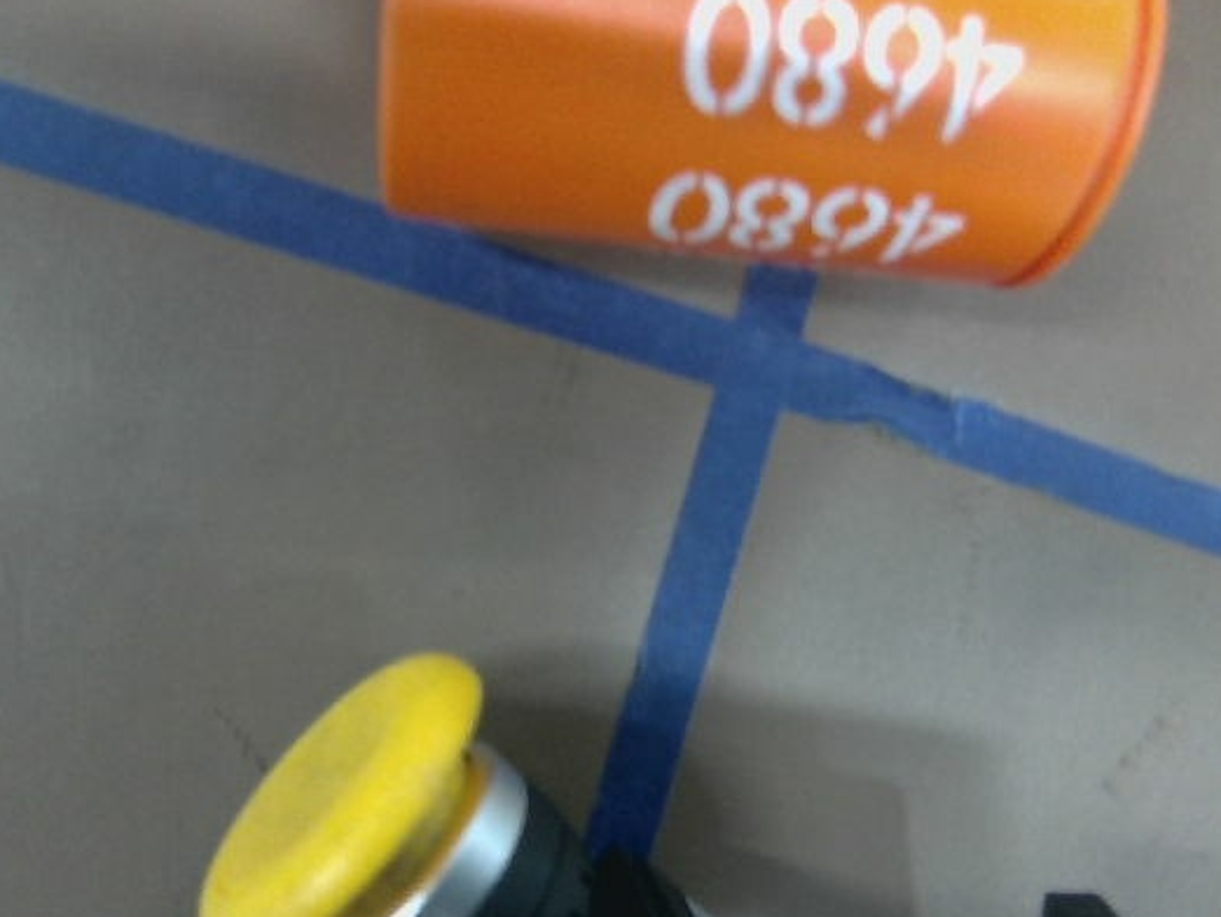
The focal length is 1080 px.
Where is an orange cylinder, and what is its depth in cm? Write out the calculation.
Location: (941, 125)
Edge pixels: (382, 128), (1142, 128)
Size in the image = 1142 − 382 = 760 px
Physical size ≈ 8.2 cm
Distance = focal length × physical size ÷ size in the image = 1080 × 8.2 ÷ 760 = 11.7 cm
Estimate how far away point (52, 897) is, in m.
0.141
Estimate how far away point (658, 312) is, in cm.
15.3
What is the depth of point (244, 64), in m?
0.142
